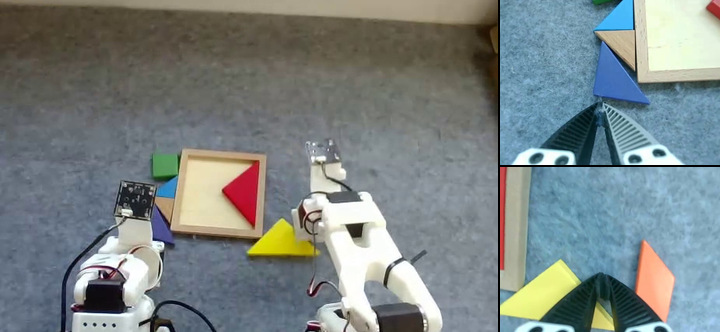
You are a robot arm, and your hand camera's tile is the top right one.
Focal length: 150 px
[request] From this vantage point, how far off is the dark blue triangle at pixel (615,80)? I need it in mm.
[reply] Roughly 123 millimetres.
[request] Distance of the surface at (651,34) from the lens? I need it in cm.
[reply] 13.1 centimetres or so.
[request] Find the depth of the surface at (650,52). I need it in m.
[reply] The depth is 0.130 metres.
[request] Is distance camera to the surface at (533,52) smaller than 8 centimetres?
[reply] No.
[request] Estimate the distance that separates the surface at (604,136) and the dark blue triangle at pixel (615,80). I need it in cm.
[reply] The distance is about 4.7 centimetres.
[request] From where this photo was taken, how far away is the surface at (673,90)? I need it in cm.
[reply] Somewhere near 12.8 centimetres.
